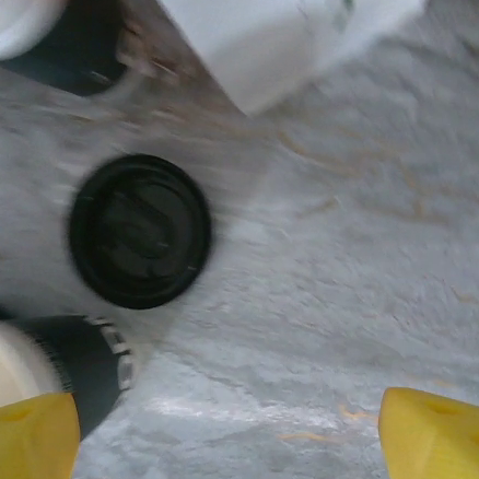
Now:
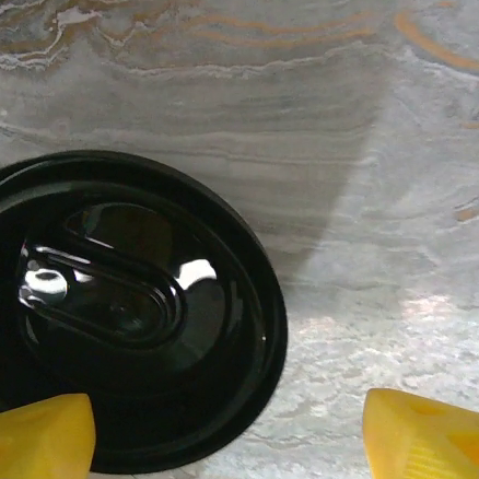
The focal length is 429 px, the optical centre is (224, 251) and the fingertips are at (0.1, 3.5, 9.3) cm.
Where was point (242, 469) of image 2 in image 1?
[182, 340]
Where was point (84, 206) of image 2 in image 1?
[146, 178]
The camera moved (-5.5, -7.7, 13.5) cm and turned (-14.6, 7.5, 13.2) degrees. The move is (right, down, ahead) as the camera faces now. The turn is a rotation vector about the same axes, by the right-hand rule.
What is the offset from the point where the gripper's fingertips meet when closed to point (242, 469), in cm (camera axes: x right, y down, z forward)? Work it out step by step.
Same point in image 1: (182, 340)
Lens distortion: small
Corrected for the turn = (182, 340) rotated by (14.6, -7.5, -13.2) degrees = (135, 245)
Shift in y = 245 - 469 = -224 px
Pixels from centre = 245 - 251 = -6 px
Depth = (focal length * move down - pixels from centre * move ahead) / shift = (429 * (-7.7) - (-6) * 13.5) / (-224) = (-3303.3 - (-81)) / (-224) = -3222.3 / (-224) = 14.4 cm
Right of the camera = (x - centre x) * depth / focal length = (242 - 224) * 14.4 / 429 = 0.6 cm
Down from the camera = (y - centre y) * depth / focal length = (469 - 251) * 14.4 / 429 = 7.3 cm
Offset = (right, down, depth) - fingertips = (0.6, 7.3, 14.4) - (0.1, 3.5, 9.3) = (0.5, 3.8, 5.1) cm
Is that point where the fingertips would close? no
